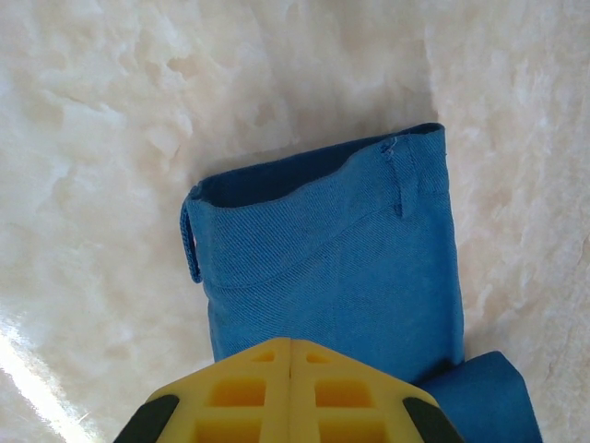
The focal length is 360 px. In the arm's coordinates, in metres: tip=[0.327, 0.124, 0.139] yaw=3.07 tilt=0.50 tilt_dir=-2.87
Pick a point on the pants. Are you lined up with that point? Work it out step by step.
Pants: at (341, 268)
Spot straight below the gripper: (212, 258)
Gap right in the image ≈ 0.079 m
Gap up in the image ≈ -0.024 m
Image right, in the arm's axes = (cos(yaw), sin(yaw)) = (cos(3.07), sin(3.07)) = (-0.997, 0.072)
Image up, in the arm's axes = (-sin(yaw), cos(yaw)) = (-0.072, -0.997)
Move = gap right × image right + gap up × image up = 0.079 × (-0.997, 0.072) + (-0.024) × (-0.072, -0.997) = (-0.077, 0.030) m
Target = tip + move = (0.327, 0.124) + (-0.077, 0.030) = (0.250, 0.154) m
Distance to move = √((-0.077)² + 0.030²) = 0.083 m
Lined up (within 0.02 m)? 0.083 ≥ 0.02, so no
